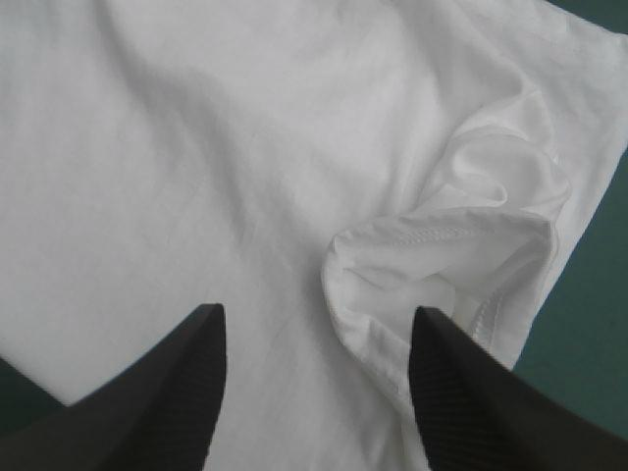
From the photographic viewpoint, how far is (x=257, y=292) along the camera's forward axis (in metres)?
0.241

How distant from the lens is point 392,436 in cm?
22.7

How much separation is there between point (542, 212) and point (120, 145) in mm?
213

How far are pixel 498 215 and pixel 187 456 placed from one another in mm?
154

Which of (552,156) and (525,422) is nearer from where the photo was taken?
(525,422)

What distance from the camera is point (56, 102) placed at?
0.258 metres

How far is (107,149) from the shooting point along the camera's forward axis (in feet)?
0.833

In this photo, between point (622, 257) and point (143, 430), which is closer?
point (143, 430)

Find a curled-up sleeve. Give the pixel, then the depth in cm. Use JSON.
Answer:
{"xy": [462, 245], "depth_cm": 22.2}

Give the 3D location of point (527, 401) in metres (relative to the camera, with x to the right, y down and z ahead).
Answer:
(0.034, 0.030, 0.079)

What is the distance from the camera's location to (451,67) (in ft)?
0.824

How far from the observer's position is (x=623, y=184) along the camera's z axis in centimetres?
24.6

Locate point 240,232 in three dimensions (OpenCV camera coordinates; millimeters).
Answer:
(-36, 10, 245)

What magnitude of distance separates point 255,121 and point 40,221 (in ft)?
0.396

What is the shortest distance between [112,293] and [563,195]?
0.744 feet

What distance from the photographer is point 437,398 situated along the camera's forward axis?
10.0 cm

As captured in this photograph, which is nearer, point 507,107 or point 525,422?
point 525,422

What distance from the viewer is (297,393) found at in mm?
234
